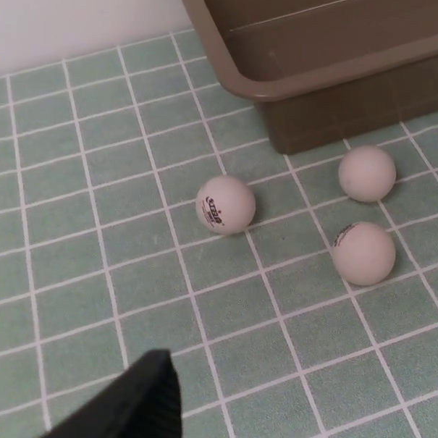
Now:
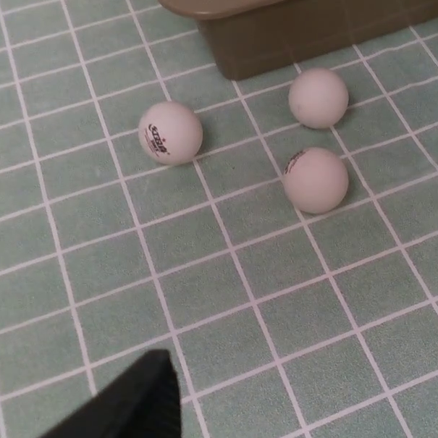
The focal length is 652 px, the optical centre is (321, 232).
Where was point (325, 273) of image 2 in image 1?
[372, 345]
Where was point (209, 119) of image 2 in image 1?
[261, 191]
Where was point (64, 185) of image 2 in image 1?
[123, 252]
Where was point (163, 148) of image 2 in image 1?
[218, 219]
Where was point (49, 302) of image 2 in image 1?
[105, 366]
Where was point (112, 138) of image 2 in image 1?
[170, 208]
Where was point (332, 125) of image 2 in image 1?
[379, 199]
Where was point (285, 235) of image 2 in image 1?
[333, 306]
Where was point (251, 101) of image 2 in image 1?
[301, 174]
